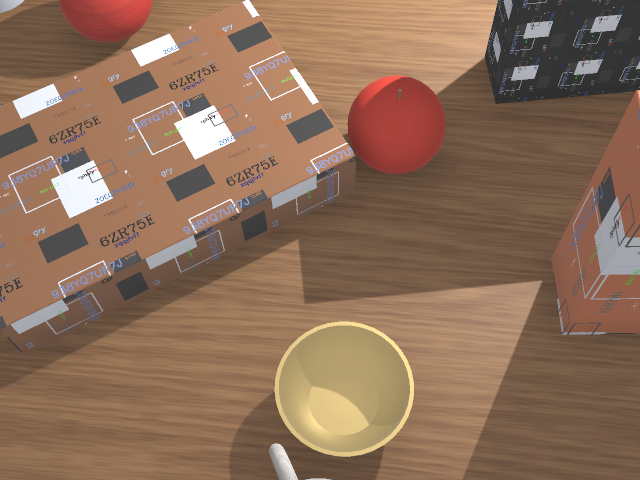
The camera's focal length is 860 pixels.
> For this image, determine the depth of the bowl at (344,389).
About 65.6 cm
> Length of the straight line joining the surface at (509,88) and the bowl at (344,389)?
About 30.5 cm
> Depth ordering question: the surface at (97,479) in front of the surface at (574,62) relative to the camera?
Yes
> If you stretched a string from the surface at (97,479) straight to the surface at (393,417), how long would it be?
About 22.1 cm
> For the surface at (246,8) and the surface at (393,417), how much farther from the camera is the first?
About 12.9 cm
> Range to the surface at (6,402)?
About 66.0 cm
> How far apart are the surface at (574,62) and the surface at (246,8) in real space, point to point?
About 28.7 cm
